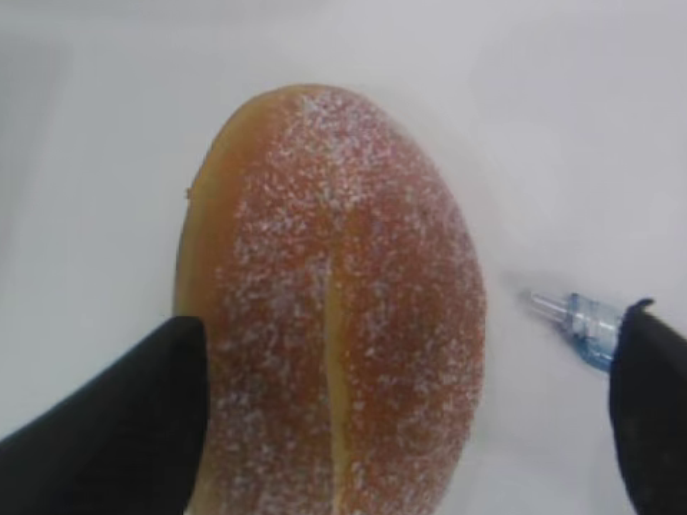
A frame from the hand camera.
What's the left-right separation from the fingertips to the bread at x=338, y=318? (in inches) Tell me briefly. 0.5 in to the left, roughly.
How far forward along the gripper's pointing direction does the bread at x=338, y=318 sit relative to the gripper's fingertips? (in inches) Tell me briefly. 0.3 in more.
